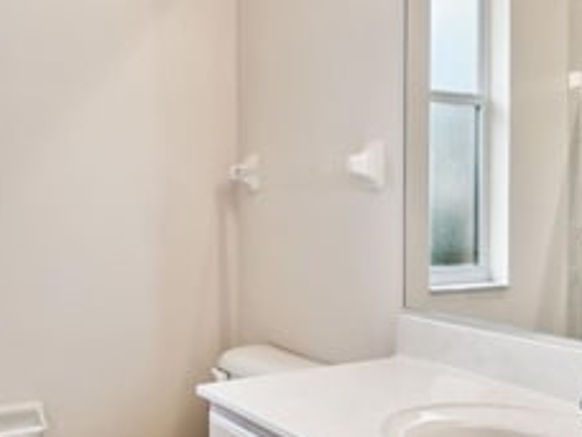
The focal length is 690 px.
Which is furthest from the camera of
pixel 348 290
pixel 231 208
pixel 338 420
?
pixel 231 208

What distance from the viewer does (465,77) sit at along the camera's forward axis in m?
1.63

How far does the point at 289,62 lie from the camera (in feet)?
7.01

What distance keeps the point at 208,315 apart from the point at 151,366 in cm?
26

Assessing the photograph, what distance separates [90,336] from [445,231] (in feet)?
3.72

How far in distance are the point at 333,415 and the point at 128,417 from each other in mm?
1148

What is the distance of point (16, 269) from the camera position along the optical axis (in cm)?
198

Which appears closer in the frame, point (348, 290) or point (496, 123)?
point (496, 123)

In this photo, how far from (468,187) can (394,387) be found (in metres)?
0.49

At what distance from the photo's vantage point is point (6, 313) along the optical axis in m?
1.97

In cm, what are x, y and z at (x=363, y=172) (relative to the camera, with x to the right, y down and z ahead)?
(18, -12, 183)

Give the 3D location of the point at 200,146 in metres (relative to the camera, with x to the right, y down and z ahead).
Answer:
(-0.31, -0.24, 2.32)

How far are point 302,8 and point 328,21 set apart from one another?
0.13 meters

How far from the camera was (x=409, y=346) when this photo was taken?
5.64 feet

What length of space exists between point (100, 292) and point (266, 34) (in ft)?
3.22

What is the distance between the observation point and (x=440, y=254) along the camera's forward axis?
1.68 m

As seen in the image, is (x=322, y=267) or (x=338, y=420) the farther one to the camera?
(x=322, y=267)

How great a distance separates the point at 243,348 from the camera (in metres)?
2.21

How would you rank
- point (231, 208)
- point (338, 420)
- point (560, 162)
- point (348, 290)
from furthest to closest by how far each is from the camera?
point (231, 208), point (348, 290), point (560, 162), point (338, 420)

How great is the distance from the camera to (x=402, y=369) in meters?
1.59

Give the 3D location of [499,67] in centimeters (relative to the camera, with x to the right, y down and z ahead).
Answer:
(45, -33, 158)

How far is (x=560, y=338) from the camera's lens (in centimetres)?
141
